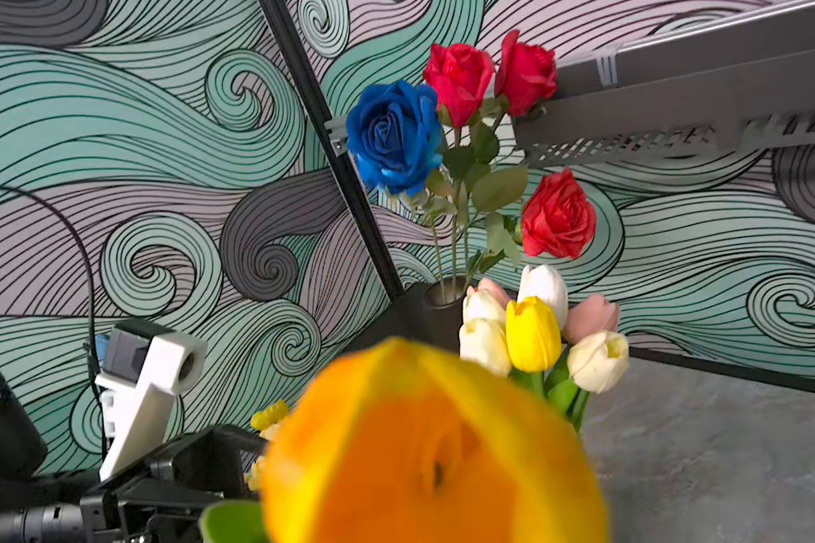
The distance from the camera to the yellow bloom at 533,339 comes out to 11 inches.
